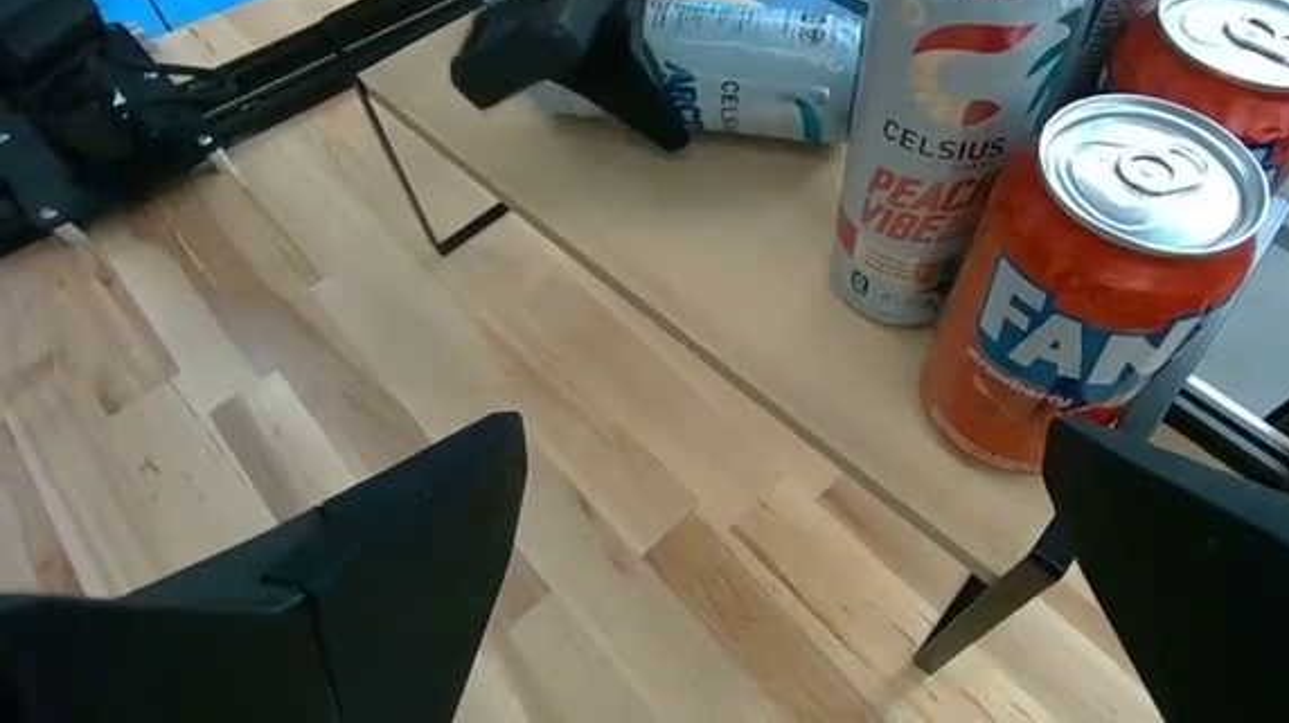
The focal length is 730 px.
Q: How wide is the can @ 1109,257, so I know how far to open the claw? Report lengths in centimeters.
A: 6.2 centimeters
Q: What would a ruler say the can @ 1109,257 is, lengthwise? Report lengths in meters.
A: 0.122 meters
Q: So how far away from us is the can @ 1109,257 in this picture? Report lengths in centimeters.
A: 17.1 centimeters
